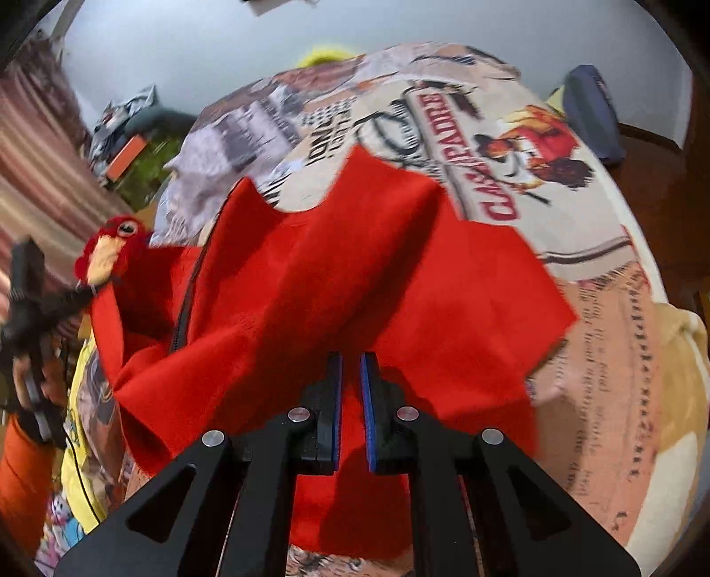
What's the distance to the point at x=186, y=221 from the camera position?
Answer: 0.494 m.
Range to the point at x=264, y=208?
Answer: 0.189 m.
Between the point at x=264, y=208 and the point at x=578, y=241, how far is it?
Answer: 0.267 m.
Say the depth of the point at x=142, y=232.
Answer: 0.576 m.
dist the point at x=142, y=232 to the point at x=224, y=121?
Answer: 0.377 m.
